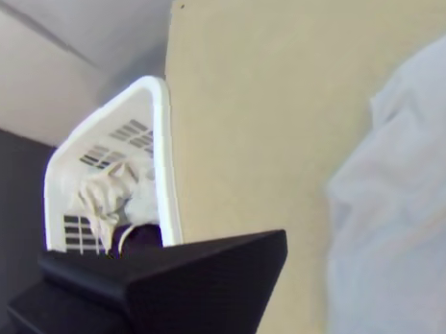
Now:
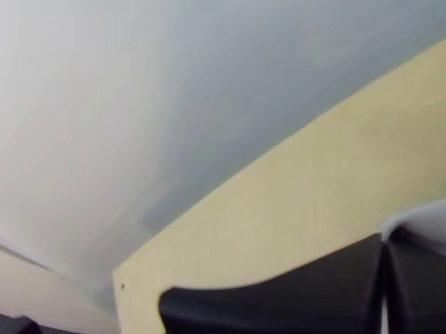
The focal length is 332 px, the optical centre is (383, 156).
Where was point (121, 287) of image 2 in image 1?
[180, 7]
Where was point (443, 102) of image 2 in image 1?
out of view
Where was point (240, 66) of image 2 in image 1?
out of view
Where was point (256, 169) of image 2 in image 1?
out of view
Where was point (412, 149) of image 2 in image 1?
out of view
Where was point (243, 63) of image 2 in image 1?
out of view
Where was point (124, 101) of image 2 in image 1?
out of view
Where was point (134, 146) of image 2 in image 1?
out of view
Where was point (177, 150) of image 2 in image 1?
out of view
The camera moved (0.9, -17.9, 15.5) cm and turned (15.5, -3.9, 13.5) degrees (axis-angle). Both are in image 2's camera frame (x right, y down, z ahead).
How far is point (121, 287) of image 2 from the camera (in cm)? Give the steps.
Match in image 1: (180, 7)
Lens distortion: too large to triangulate
Depth by eye ≈ 26.1 cm
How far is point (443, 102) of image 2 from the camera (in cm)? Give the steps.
Match in image 1: out of view, so can't triangulate
Depth by eye ≈ 22.6 cm
